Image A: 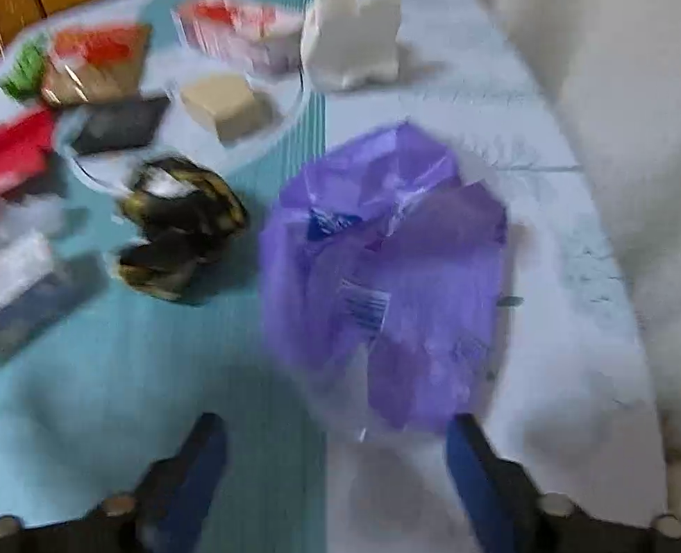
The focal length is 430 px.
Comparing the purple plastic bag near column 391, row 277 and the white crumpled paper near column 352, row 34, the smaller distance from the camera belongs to the purple plastic bag.
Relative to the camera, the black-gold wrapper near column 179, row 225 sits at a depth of eighteen centimetres.
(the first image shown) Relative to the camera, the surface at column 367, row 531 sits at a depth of sixteen centimetres.
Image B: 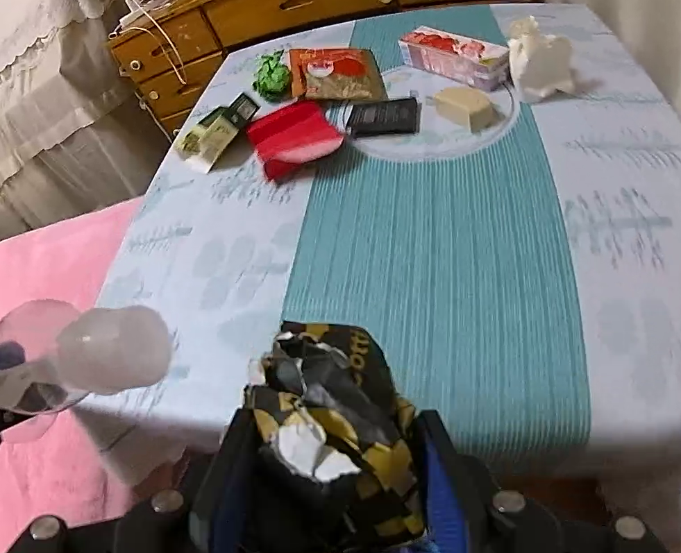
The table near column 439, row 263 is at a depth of thirty-two centimetres.
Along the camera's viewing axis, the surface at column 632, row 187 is thirty centimetres out.
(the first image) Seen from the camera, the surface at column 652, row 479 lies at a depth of sixteen centimetres.
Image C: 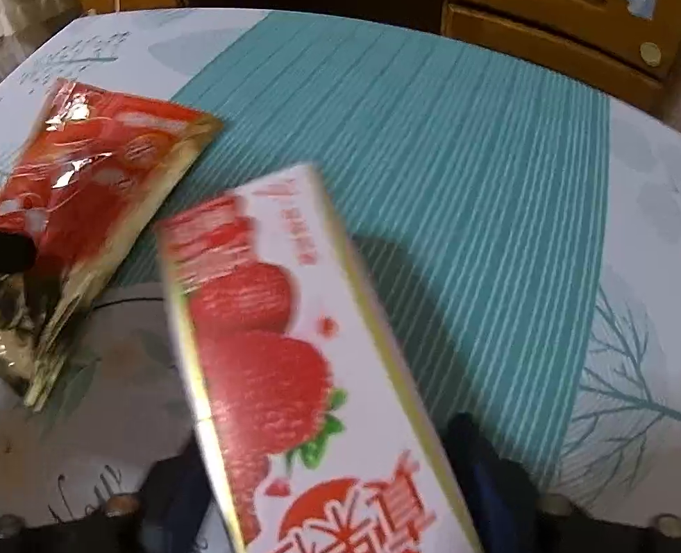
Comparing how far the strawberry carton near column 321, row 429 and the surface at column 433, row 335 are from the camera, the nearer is the strawberry carton near column 321, row 429.
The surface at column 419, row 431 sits eight centimetres from the camera.
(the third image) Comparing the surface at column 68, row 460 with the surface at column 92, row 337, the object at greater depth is the surface at column 92, row 337.
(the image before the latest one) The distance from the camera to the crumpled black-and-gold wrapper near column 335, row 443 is nine centimetres.
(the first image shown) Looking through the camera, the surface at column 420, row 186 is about sixteen centimetres away.
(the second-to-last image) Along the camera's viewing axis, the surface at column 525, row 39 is thirty-five centimetres out.
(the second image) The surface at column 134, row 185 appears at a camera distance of one hundred thirty-five centimetres.
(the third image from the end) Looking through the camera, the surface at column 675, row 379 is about twenty centimetres away.
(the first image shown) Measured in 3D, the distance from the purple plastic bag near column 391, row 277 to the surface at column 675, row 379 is twenty centimetres.
